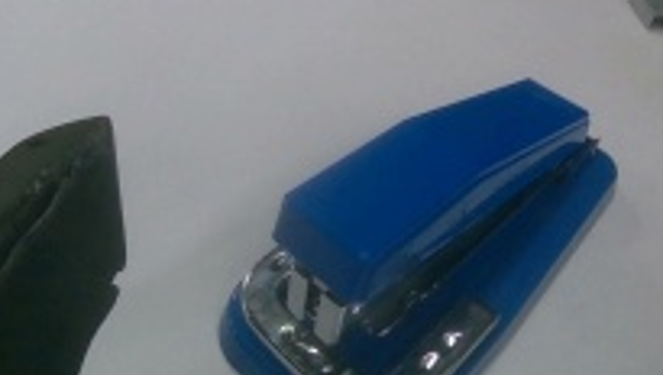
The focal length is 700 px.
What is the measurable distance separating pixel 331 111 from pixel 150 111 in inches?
2.46

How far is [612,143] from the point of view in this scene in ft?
0.830

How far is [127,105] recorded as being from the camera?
0.238 meters

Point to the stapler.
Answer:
(428, 253)

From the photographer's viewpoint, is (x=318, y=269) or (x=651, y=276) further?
(x=651, y=276)

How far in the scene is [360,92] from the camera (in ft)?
0.845

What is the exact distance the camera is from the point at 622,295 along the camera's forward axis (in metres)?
0.207

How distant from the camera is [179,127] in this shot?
234 mm

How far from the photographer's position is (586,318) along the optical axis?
0.200m

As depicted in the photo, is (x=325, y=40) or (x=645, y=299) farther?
(x=325, y=40)

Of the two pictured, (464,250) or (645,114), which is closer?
(464,250)

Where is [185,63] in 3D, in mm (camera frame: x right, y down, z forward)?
(-54, -46, 257)

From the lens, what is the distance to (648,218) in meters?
0.229

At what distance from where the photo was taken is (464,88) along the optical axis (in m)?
0.265

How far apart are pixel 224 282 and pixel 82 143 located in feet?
0.378

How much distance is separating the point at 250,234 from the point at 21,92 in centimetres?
9.9

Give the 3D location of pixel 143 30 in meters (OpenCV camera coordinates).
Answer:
(-0.073, -0.061, 0.268)

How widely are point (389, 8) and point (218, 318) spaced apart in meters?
0.166
